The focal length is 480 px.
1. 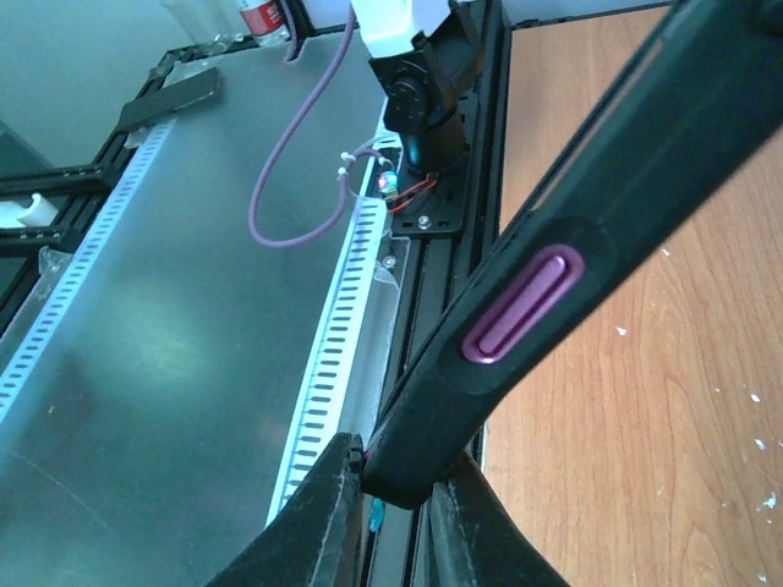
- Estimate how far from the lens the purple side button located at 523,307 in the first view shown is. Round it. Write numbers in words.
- Six centimetres.
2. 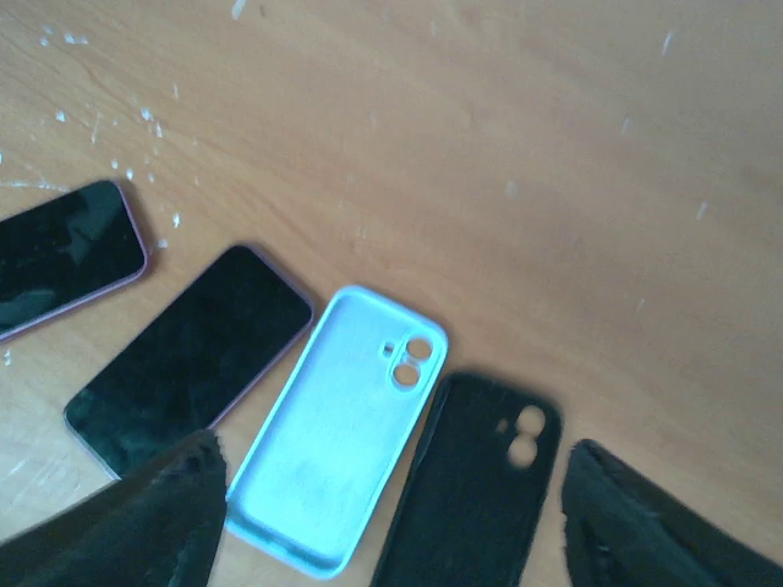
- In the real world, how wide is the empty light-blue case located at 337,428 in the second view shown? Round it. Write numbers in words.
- Eight centimetres.
